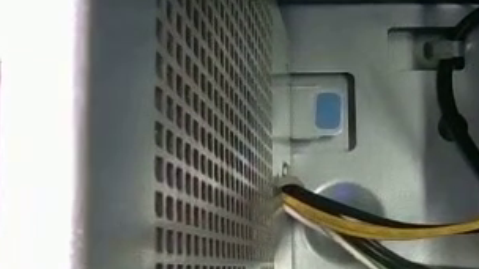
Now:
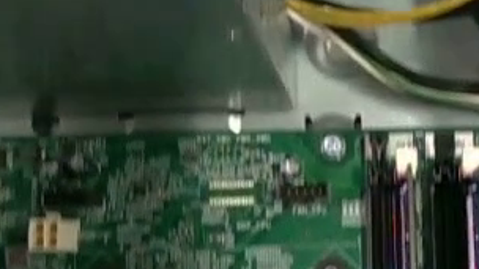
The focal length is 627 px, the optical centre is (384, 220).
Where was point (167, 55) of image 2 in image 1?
out of view
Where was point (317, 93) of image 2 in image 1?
out of view
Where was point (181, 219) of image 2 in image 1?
out of view
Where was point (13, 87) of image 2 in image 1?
out of view
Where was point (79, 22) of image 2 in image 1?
out of view
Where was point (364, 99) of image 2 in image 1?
out of view
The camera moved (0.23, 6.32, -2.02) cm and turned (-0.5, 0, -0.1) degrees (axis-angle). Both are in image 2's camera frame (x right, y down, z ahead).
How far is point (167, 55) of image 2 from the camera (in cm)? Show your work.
In image 1: out of view, so can't triangulate
Estimated depth ~ 16.1 cm
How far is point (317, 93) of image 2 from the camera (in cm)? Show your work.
In image 1: out of view, so can't triangulate
Estimated depth ~ 22.5 cm
